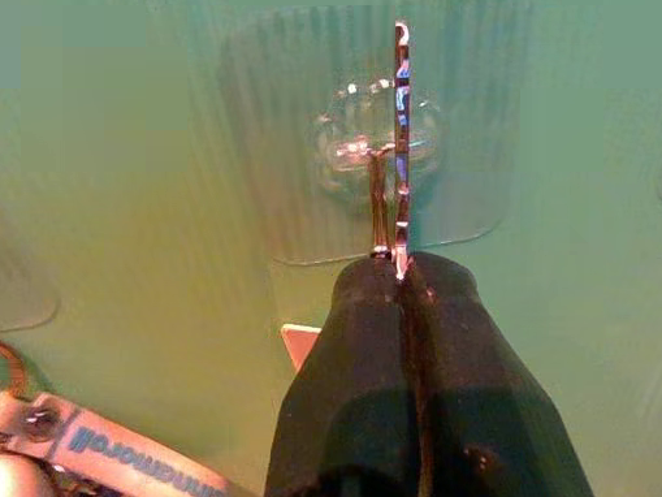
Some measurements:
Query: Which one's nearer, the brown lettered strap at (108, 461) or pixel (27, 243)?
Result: Pixel (27, 243) is closer.
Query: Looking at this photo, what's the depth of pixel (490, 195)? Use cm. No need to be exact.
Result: Maybe 12 centimetres.
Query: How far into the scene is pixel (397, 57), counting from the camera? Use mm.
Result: It's about 97 millimetres away.
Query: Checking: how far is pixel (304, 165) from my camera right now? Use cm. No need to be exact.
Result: Its depth is about 11 centimetres.
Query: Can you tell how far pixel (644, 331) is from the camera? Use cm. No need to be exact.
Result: Close to 15 centimetres.
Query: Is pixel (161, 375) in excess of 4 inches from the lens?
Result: yes
